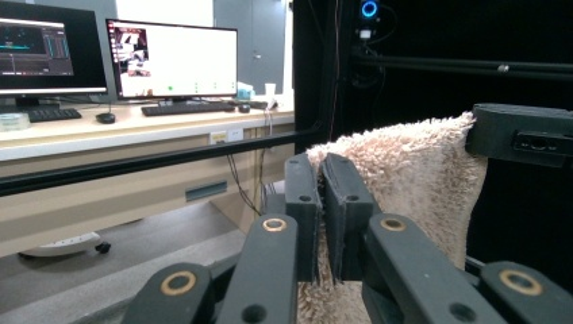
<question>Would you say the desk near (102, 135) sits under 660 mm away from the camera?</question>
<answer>No</answer>
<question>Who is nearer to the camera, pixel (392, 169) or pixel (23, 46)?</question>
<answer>Pixel (392, 169)</answer>
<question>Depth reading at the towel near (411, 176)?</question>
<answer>Roughly 148 mm</answer>
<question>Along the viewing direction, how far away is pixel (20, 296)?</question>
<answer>Roughly 1250 mm</answer>
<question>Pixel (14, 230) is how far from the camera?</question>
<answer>Roughly 1024 mm</answer>
